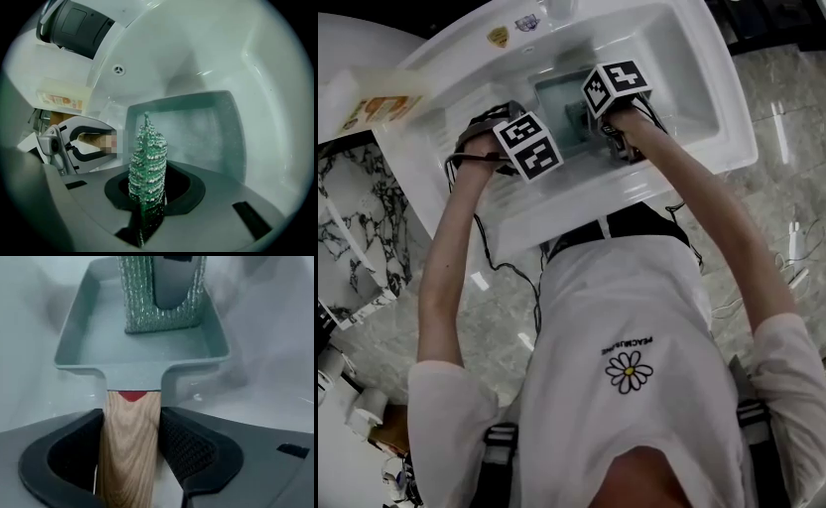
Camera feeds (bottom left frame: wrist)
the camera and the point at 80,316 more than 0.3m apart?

No

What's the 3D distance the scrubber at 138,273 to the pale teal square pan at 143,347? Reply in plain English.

As the crow flies, the scrubber at 138,273 to the pale teal square pan at 143,347 is 0.079m.

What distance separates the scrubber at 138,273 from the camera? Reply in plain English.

From where the picture was taken, the scrubber at 138,273 is about 0.093m away.

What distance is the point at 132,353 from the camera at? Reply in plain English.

The depth of the point at 132,353 is 0.153m.

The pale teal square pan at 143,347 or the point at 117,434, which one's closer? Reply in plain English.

Depth-wise, of the point at 117,434 and the pale teal square pan at 143,347, the nearer is the point at 117,434.

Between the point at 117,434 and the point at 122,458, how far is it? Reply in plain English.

The vector from the point at 122,458 to the point at 117,434 has a length of 0.015m.

